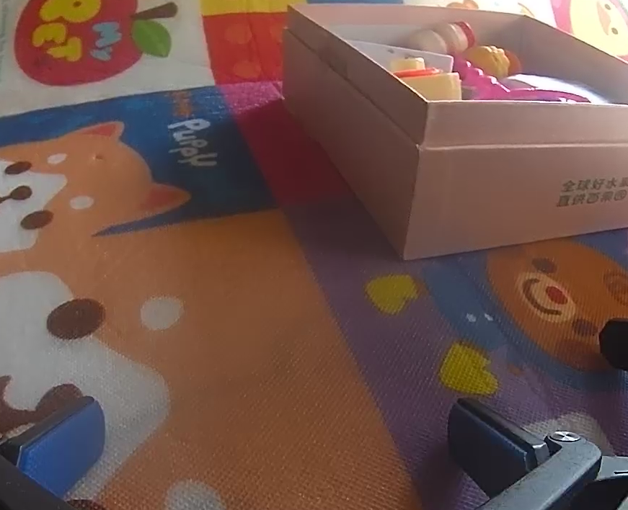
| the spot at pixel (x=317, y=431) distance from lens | 156 millimeters |
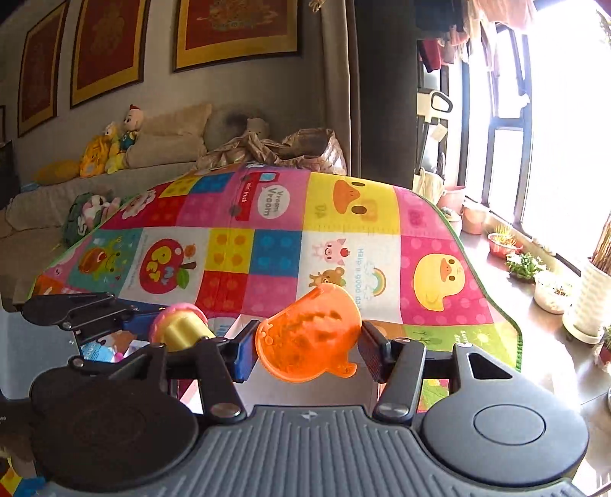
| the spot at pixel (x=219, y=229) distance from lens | 609 millimeters |
